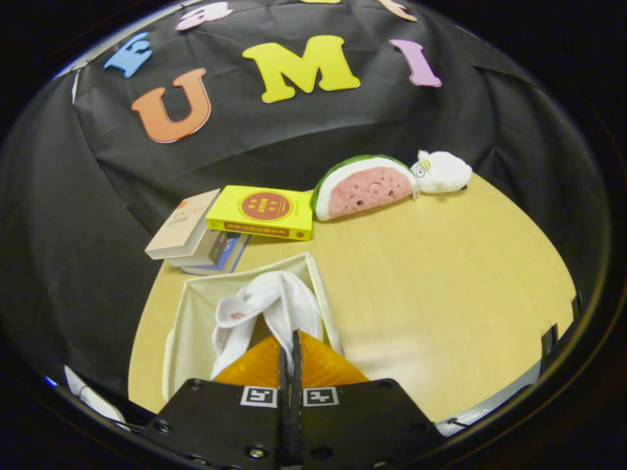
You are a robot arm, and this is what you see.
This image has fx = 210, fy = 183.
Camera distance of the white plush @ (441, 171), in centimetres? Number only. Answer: 49
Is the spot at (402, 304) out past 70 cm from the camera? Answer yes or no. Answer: No.
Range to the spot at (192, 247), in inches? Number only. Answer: 18
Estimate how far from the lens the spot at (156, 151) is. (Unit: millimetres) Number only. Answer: 579
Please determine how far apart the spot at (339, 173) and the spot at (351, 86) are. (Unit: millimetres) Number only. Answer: 441
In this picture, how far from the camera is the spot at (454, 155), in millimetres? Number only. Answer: 765
